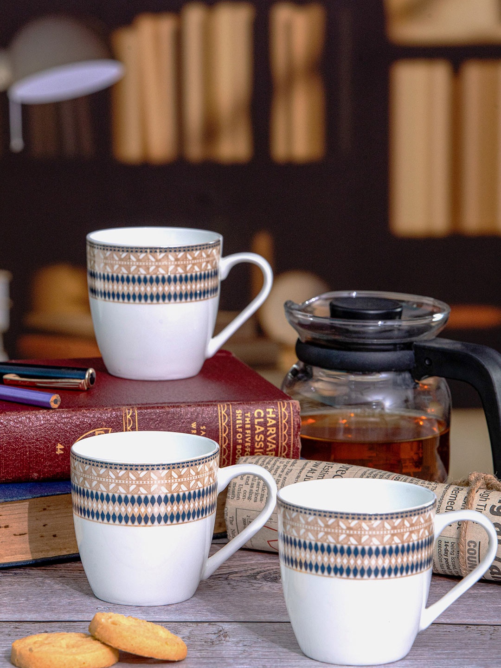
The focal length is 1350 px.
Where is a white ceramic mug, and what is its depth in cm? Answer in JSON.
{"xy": [151, 514], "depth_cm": 71.7}
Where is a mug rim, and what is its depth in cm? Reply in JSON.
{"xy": [363, 487], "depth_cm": 71.7}
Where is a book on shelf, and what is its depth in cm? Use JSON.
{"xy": [420, 147], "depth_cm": 148.5}
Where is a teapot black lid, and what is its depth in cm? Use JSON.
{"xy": [365, 308], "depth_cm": 89.2}
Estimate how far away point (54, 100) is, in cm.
144.4
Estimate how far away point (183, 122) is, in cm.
146.8
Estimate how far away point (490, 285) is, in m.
1.508
